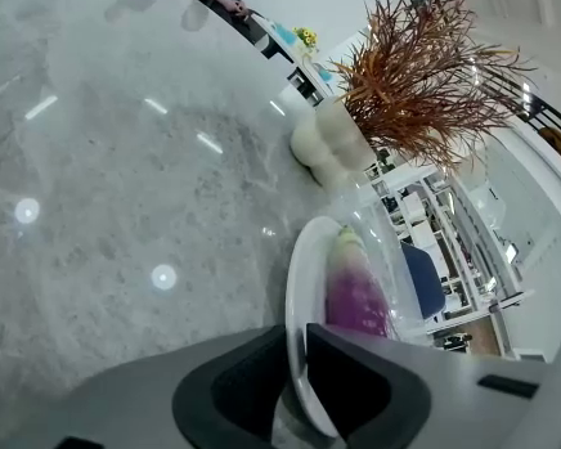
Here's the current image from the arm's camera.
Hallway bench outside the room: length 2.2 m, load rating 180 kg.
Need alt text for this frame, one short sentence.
Wrist camera view of a black gripper at a white plate holding a purple and white vegetable on a shiny grey tabletop.
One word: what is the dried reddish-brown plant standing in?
Vase
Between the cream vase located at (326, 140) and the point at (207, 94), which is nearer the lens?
point at (207, 94)
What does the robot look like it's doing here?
It seems to be gripping the edge of a white plate to pick it up or set it down.
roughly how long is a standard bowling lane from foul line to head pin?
About 60 feet (18.3 m)
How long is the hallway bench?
The hallway bench is 2.2 m long.
